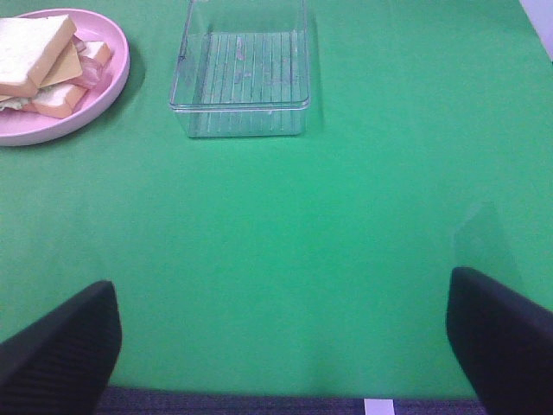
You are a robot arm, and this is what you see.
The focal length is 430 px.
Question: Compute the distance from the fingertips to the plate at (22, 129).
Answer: 42.8 cm.

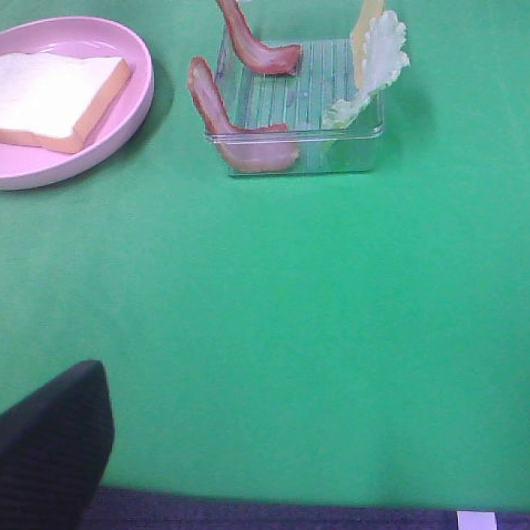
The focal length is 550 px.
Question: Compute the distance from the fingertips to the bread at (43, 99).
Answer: 44.8 cm.

